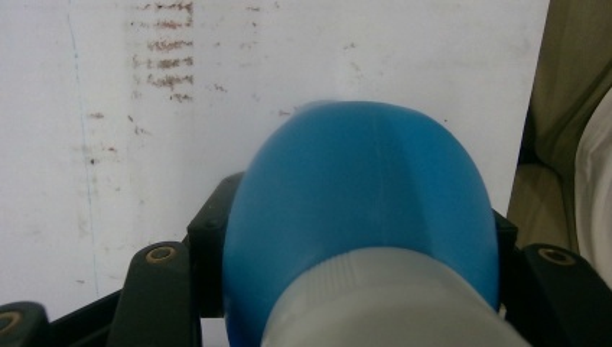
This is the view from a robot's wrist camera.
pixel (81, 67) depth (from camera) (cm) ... 20.2
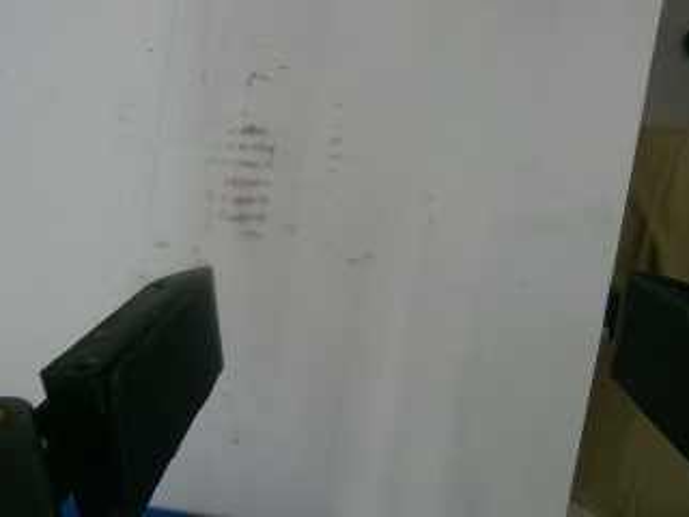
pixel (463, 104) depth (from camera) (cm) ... 28.7
